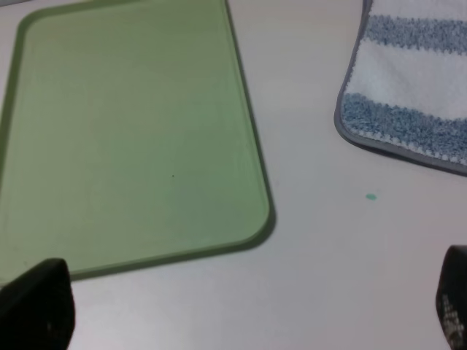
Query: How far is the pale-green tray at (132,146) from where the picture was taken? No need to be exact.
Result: Approximately 18 inches.
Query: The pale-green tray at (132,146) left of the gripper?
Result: Yep.
